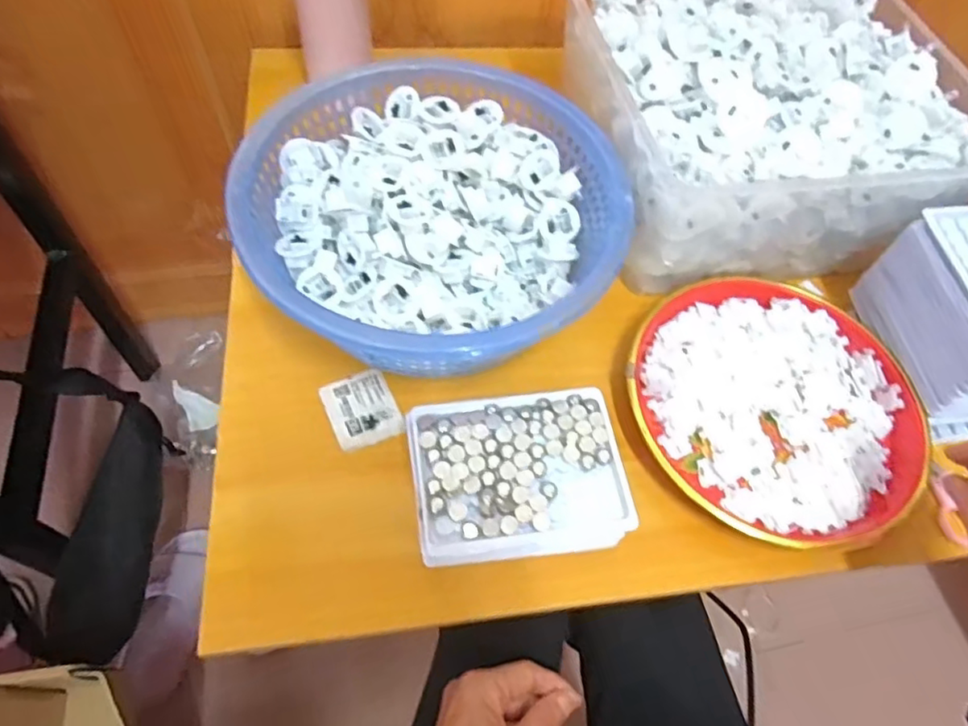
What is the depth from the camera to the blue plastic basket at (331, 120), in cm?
46.4
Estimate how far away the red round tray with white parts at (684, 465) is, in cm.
46.8
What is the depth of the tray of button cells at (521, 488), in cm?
38.8
